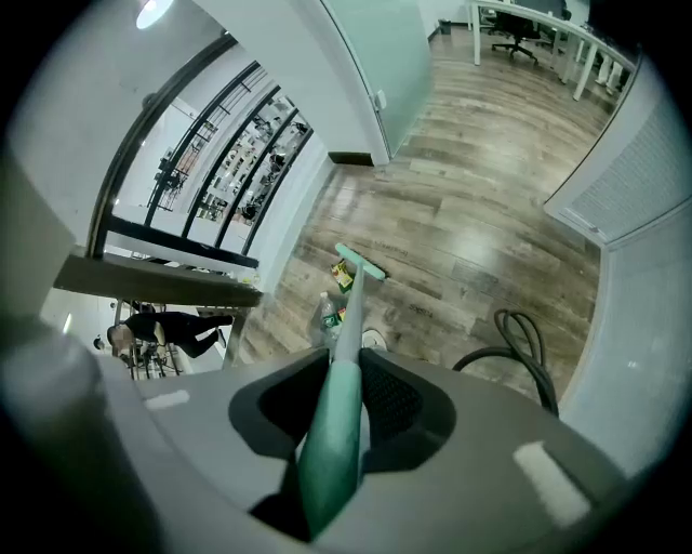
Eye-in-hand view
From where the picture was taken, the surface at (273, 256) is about 957 millimeters away.
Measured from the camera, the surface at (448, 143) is 726 millimeters away.
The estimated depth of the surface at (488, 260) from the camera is 579 millimeters.
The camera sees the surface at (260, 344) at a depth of 1006 millimeters.
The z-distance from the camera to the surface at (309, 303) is 898 millimeters.
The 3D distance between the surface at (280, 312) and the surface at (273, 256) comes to 348 millimeters.
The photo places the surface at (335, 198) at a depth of 959 millimeters.
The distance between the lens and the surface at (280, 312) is 975 millimeters.
